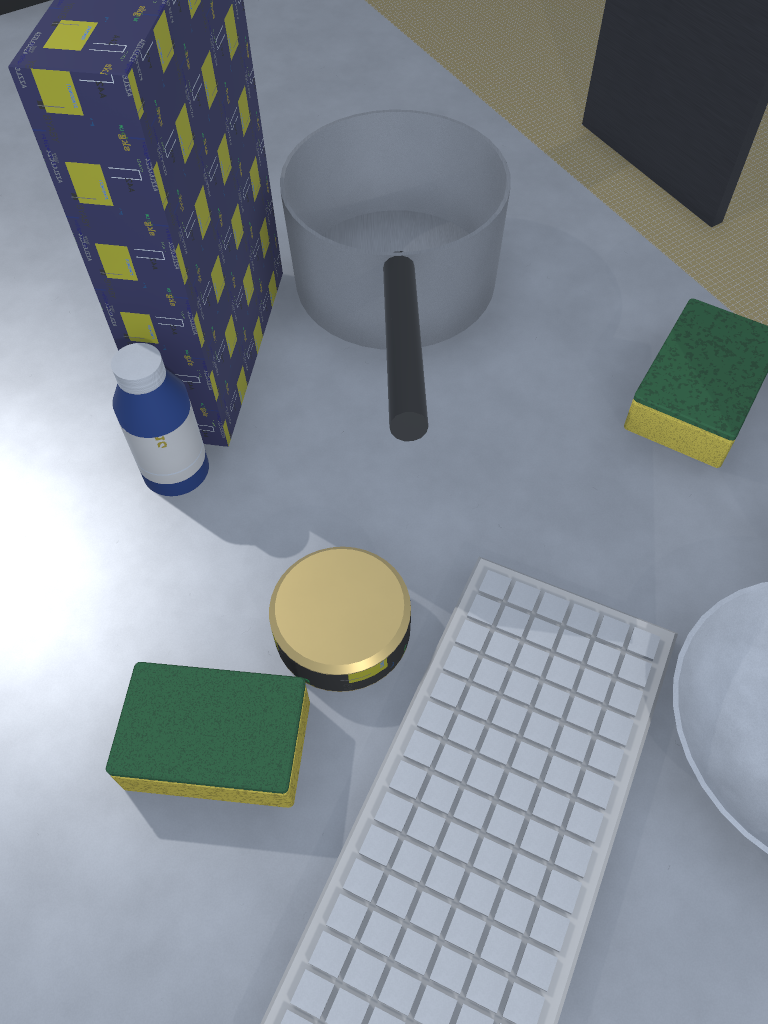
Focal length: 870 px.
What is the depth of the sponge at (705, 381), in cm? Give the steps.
Real size ≈ 7.2 cm
Opposite edges: (656, 358), (752, 404)
Size in pixels = √((752 - 656)² + (404 - 358)²) = 106 px
Distance from the camera = focal length · real size / size in pixels = 870 · 7.2 / 106 = 59.1 cm
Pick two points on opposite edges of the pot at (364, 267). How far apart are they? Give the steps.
Real size ≈ 15.8 cm
Opposite edges: (291, 256), (493, 288)
Size in pixels = √((493 - 291)² + (288 - 256)²) = 205 px
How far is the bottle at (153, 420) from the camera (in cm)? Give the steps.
Real size ≈ 4.6 cm
Opposite edges: (123, 433), (190, 405)
Size in pixels = √((190 - 123)² + (433 - 405)²) = 73 px
Distance from the camera = focal length · real size / size in pixels = 870 · 4.6 / 73 = 54.8 cm
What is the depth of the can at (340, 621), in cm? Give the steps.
Real size ≈ 8.7 cm
Opposite edges: (340, 547), (340, 691)
Size in pixels = 691 - 547 = 144 px
Distance from the camera = focal length · real size / size in pixels = 870 · 8.7 / 144 = 52.6 cm
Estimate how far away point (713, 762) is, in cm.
48.2
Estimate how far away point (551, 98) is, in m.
2.038
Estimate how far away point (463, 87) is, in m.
0.864
